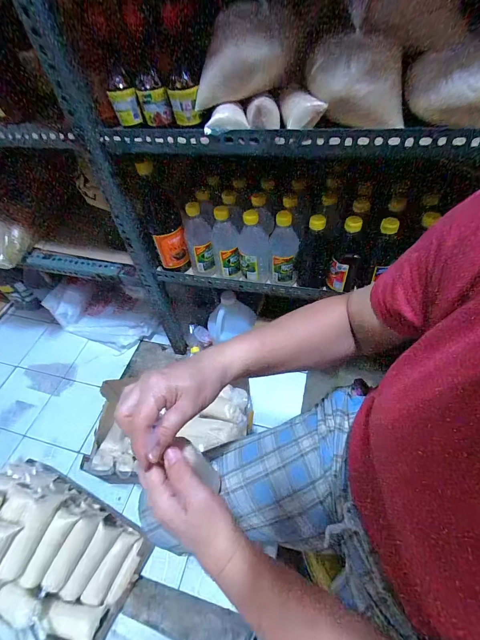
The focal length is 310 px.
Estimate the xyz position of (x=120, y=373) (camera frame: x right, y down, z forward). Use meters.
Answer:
(-0.404, 0.180, 1.047)

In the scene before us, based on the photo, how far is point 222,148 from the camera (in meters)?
0.476

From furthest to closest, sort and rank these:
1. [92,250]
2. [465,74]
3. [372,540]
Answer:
[92,250]
[465,74]
[372,540]

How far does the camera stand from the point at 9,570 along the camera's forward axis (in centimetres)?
55.8

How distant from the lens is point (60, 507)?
635 millimetres

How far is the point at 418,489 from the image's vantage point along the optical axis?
0.300 meters

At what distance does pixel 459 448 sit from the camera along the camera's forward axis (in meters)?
0.296

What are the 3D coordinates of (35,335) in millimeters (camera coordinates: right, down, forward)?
(-756, 59, 1143)

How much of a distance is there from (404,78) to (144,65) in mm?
340

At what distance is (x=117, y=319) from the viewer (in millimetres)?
1096

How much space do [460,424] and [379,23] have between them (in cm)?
43.9

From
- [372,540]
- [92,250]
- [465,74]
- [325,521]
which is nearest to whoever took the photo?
[372,540]

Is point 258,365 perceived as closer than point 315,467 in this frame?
Yes

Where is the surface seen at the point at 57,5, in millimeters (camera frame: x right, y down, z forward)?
(-222, -384, 376)

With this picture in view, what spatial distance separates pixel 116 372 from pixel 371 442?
907 millimetres

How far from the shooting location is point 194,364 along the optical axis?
1.021 ft

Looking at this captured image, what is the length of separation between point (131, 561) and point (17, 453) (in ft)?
1.582

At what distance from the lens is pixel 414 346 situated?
32.4cm

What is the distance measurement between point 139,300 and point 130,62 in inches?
30.15

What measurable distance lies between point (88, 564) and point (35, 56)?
89.4cm

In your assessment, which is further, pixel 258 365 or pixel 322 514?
pixel 322 514

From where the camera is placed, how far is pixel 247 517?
416mm

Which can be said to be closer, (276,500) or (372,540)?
(372,540)
